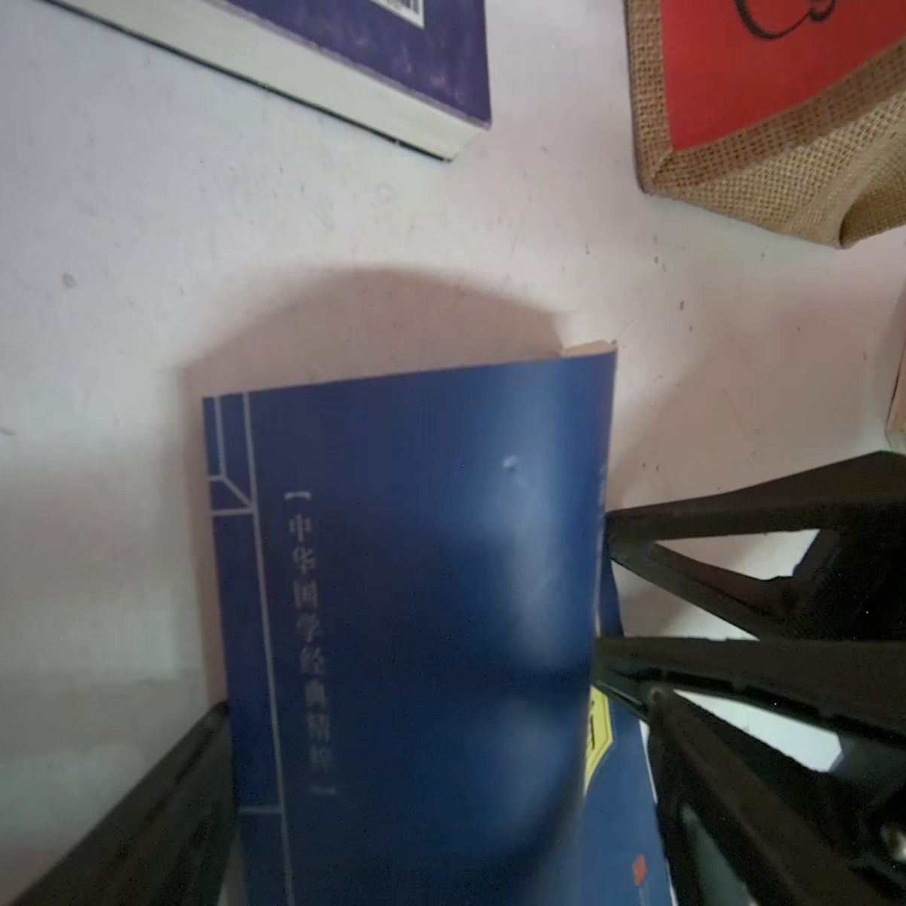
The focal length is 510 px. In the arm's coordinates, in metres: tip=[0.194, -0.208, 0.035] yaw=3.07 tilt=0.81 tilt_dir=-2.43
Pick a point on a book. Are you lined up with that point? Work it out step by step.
Book: at (377, 61)
Going straight down, the gripper lands at: (443, 732)
Offset right in the image ≈ -0.013 m
Offset up in the image ≈ 0.120 m
Image right, in the arm's axes = (cos(yaw), sin(yaw)) = (cos(3.07), sin(3.07)) = (-0.997, 0.072)
Image up, in the arm's axes = (-sin(yaw), cos(yaw)) = (-0.072, -0.997)
Move = offset right · image right + offset up · image up = -0.013 · (-0.997, 0.072) + 0.120 · (-0.072, -0.997) = (0.004, -0.121) m
New position = tip + move = (0.194, -0.208) + (0.004, -0.121) = (0.198, -0.329) m
Distance to move = √(0.004² + (-0.121)²) = 0.121 m
Lined up (within 0.02 m)? 0.121 ≥ 0.02, so no
